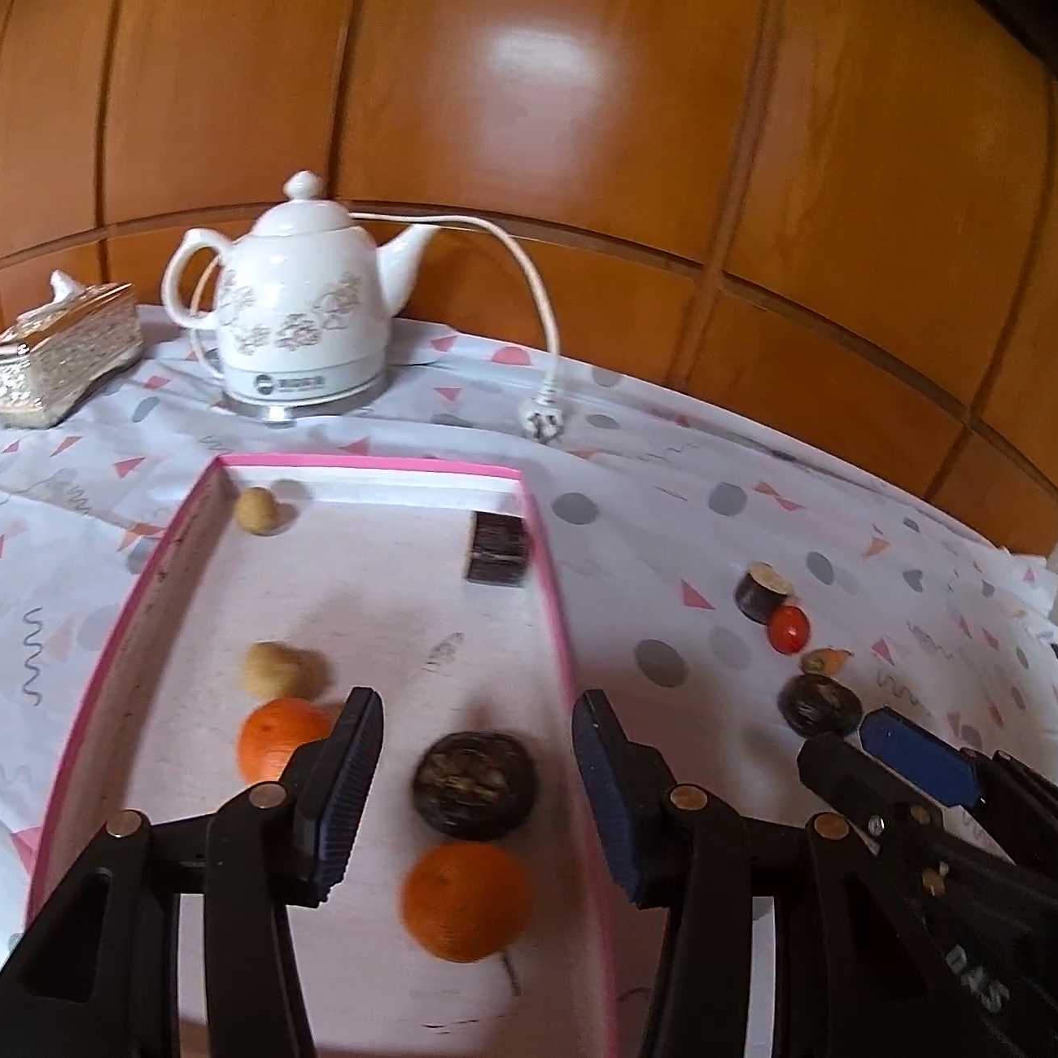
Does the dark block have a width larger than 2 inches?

no

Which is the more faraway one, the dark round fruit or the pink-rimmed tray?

the pink-rimmed tray

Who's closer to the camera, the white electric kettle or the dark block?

the dark block

